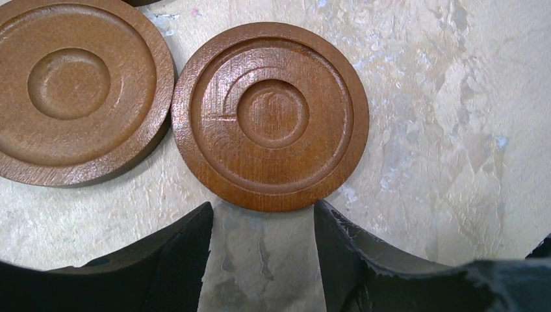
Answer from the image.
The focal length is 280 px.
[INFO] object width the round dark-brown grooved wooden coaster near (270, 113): 0.11 metres
